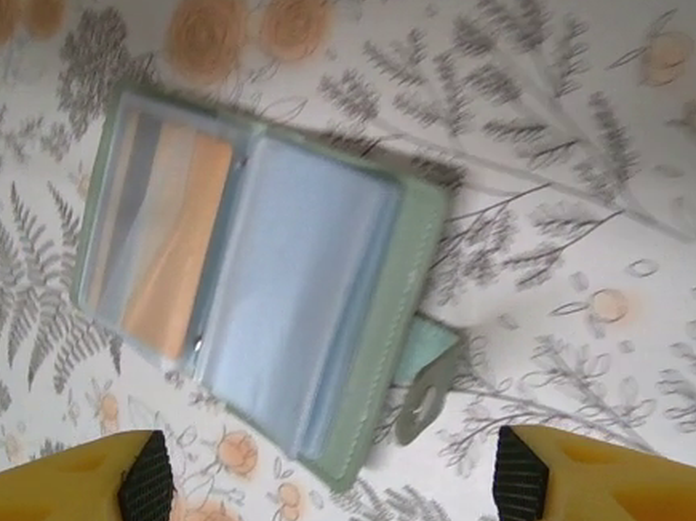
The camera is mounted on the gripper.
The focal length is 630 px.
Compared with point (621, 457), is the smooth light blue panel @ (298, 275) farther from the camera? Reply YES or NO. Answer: YES
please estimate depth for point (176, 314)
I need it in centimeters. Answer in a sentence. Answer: From where the picture was taken, point (176, 314) is about 24.8cm away.
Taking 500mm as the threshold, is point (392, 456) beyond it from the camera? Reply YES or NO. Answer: NO
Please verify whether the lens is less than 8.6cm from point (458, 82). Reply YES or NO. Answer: NO
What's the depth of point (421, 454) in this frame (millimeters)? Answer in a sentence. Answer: In this image, the depth of point (421, 454) is roughly 204mm.
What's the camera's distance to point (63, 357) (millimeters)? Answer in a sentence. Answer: Along the camera's viewing axis, point (63, 357) is 291mm out.
